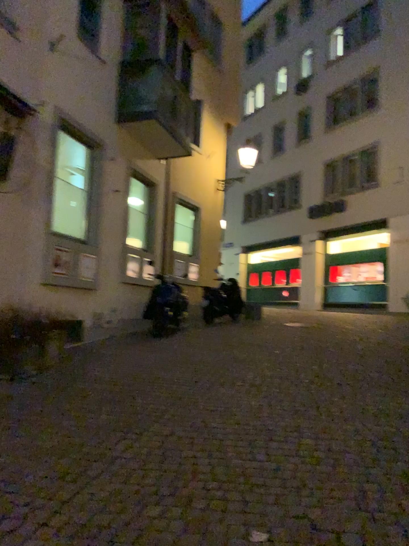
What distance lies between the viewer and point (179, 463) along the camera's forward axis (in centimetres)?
294

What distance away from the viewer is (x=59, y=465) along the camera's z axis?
9.49 ft

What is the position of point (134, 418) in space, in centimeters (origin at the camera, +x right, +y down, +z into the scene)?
(-59, 127, 382)

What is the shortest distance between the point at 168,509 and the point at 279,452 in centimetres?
100

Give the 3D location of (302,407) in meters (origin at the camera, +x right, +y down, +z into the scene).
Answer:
(0.88, 1.25, 4.05)

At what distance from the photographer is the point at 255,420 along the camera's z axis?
12.3 feet

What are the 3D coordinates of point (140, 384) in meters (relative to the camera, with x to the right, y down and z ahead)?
(-0.68, 1.27, 4.92)

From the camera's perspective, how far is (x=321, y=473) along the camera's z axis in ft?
8.99

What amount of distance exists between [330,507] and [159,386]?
2743 mm

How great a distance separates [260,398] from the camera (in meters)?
4.36

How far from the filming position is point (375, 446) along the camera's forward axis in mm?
3156

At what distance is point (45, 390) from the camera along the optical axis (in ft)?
14.6

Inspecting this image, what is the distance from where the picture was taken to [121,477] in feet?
8.99

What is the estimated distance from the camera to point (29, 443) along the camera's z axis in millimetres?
3191
